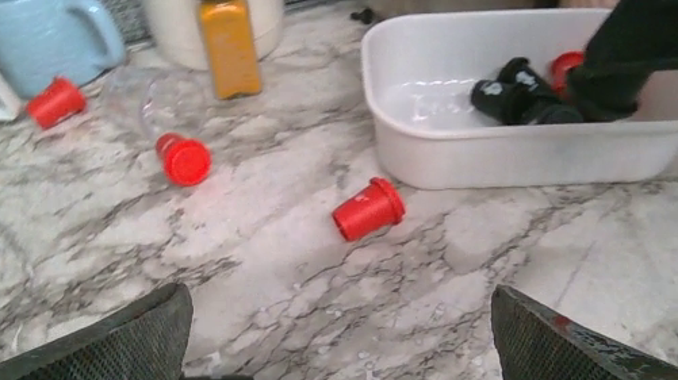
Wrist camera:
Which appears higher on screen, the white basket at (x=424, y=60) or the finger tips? the white basket at (x=424, y=60)
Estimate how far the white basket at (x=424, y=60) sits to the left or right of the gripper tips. right: 0.076 m
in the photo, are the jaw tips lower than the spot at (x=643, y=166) yes
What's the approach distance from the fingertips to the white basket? 0.333 m
